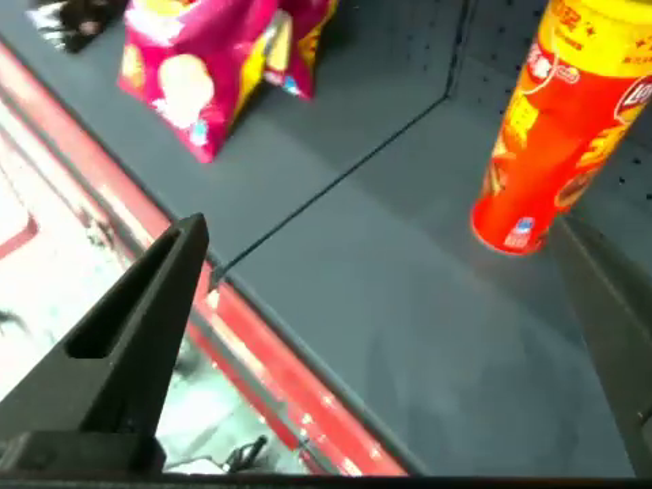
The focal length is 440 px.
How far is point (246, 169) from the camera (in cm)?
41.1
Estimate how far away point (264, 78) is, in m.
0.45
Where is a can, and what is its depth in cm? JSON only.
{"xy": [609, 42], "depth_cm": 18.7}
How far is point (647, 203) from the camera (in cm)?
37.4
